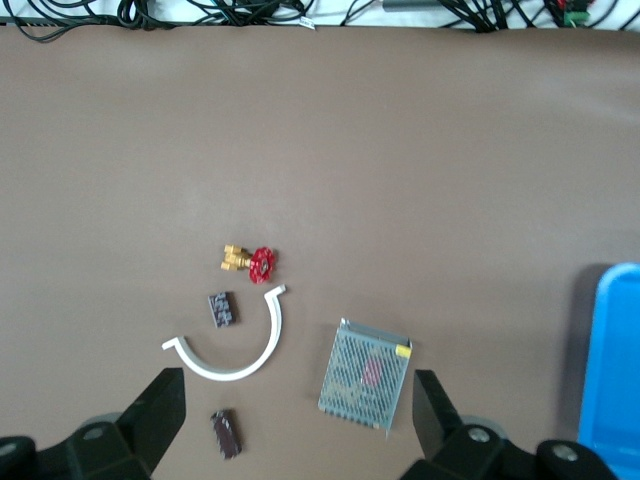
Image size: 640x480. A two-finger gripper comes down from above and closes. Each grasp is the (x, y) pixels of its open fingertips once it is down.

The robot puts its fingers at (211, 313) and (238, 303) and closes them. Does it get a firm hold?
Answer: Yes

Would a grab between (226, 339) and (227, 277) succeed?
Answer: Yes

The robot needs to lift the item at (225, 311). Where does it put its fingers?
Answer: [[211, 330], [240, 286]]

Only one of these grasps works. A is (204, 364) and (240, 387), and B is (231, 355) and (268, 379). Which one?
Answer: B

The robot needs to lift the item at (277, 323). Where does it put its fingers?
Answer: [[246, 357], [255, 377]]

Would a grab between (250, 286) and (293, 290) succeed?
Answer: No

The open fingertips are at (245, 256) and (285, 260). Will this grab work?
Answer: Yes

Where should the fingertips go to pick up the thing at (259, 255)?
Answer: [[257, 286], [271, 244]]

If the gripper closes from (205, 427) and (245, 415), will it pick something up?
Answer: Yes

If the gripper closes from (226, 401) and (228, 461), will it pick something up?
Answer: Yes

